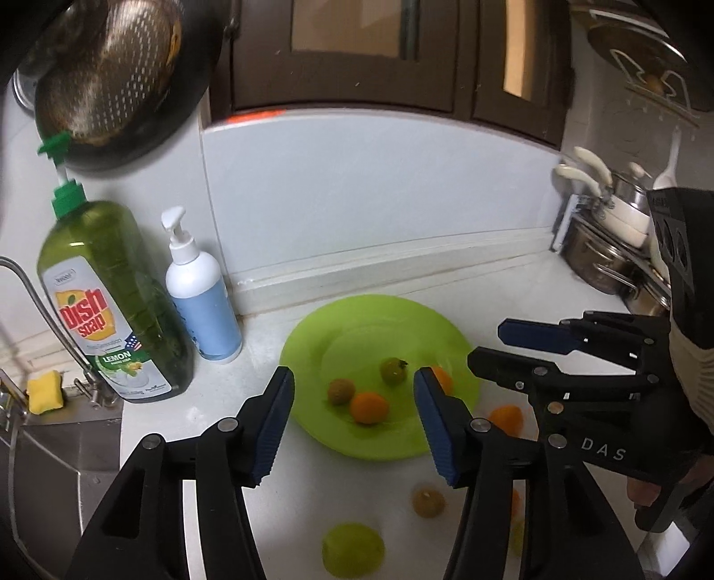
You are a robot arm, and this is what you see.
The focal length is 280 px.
Q: How far is the lime-green plate at (312,329) beyond the brown fruit at (428,502) as seen from the camera?
A: by 6.0 in
Q: Am I right that the white-and-blue pump bottle at (201,303) is closer to the camera than the green tomato at (392,370), or not? (Y/N)
A: Y.
Q: how far away is the surface at (583,300) from the camera in this shot
A: I'd estimate 16.6 in.
Q: I'd like the distance from the camera to the surface at (392,130).
A: 11.3 in, roughly.
